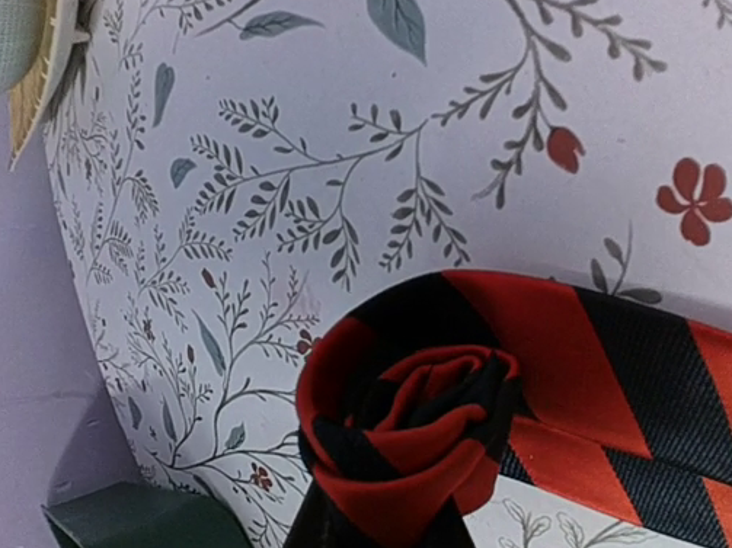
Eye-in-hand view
<question>Is the spot at (712, 451) further back in the scene than the spot at (384, 9)? (Y/N)</question>
<answer>N</answer>
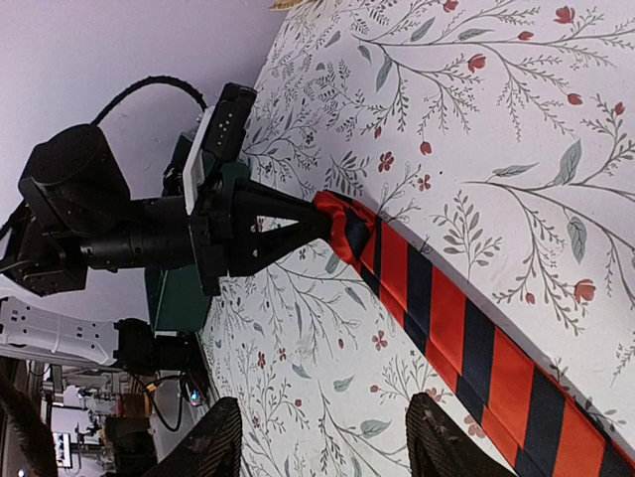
<question>Is the spot at (489, 384) further back in the scene than the spot at (469, 271)? (Y/N)</question>
<answer>N</answer>
